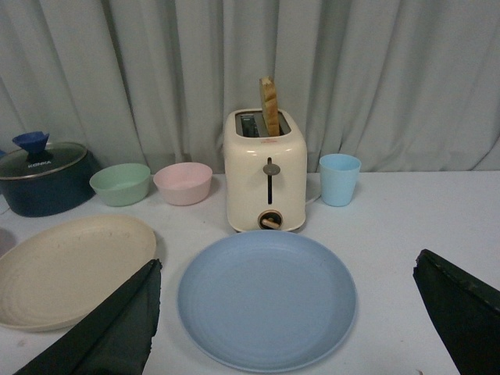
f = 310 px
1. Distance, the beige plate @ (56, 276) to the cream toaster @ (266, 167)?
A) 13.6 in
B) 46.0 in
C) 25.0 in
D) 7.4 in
A
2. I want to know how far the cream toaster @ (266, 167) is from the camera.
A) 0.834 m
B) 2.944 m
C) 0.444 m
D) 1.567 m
C
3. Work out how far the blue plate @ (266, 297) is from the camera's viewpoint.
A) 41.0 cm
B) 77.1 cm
A
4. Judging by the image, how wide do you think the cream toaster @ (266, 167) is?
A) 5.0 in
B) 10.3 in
A
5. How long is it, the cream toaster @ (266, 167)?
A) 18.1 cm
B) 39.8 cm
A
